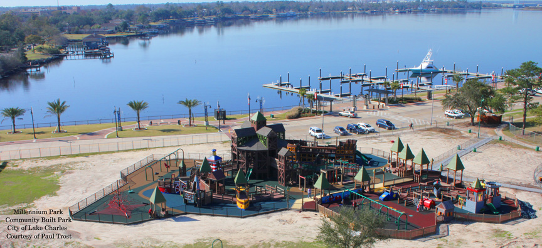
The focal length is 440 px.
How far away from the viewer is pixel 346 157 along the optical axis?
51.9m

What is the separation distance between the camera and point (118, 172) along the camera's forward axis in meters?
51.6

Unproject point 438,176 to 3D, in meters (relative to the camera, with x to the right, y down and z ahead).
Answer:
(18.60, 5.86, 49.34)

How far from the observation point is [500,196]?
4147 centimetres

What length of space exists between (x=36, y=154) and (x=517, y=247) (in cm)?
5627

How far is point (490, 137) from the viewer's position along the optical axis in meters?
65.3

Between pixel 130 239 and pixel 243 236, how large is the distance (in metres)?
8.86

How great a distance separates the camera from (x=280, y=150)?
4706cm

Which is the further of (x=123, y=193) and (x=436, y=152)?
(x=436, y=152)

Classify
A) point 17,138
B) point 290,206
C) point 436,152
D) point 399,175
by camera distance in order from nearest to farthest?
point 290,206 → point 399,175 → point 436,152 → point 17,138

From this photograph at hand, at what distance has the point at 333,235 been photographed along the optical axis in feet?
92.8

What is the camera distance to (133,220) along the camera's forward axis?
126ft

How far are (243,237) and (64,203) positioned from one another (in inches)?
754

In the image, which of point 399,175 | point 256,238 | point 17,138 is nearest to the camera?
point 256,238

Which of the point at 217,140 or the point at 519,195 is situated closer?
the point at 519,195

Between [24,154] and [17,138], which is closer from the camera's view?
[24,154]

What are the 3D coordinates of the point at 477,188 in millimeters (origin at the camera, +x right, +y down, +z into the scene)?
(18552, 5743, 39812)

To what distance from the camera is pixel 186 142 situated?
6581cm

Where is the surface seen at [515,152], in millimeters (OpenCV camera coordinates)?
(31979, 3685, 57906)

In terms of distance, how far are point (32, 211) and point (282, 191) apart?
76.1 ft

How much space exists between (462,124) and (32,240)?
214 feet

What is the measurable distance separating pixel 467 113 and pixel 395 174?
36.2m

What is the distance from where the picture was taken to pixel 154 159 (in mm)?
55812
